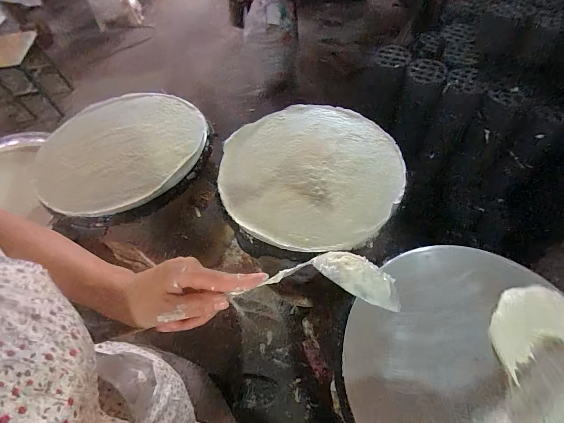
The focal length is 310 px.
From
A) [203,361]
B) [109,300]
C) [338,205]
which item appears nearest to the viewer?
[109,300]

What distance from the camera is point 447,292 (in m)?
0.485

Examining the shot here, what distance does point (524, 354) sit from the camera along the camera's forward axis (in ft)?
1.368

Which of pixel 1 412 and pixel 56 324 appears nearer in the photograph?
pixel 1 412

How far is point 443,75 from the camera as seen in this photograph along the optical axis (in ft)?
2.569

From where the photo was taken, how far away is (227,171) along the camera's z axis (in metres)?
0.664

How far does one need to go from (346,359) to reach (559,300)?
0.352 meters

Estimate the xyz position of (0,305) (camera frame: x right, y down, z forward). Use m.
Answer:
(-0.184, 0.061, 0.214)

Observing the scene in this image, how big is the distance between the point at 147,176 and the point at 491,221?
924 millimetres

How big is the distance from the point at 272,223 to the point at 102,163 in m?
0.438

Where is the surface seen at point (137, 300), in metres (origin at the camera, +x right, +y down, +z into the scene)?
(-0.147, 0.091, 0.326)

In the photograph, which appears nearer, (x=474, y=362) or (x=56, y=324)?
(x=56, y=324)

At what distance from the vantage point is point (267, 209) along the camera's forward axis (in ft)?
1.965

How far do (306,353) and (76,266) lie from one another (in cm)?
91.1

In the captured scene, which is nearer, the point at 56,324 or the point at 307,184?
the point at 56,324

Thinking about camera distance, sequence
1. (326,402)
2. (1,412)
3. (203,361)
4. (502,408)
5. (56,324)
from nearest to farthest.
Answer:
(1,412) < (56,324) < (502,408) < (326,402) < (203,361)

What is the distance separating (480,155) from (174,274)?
2.869 ft

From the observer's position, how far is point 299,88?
226.1cm

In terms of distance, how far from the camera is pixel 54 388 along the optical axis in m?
0.204

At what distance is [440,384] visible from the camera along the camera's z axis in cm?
41.5

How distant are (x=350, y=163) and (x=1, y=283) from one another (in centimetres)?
55.3

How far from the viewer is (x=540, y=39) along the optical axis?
66.7cm

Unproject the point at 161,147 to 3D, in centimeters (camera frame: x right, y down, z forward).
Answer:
(-27.6, -14.9, 72.8)
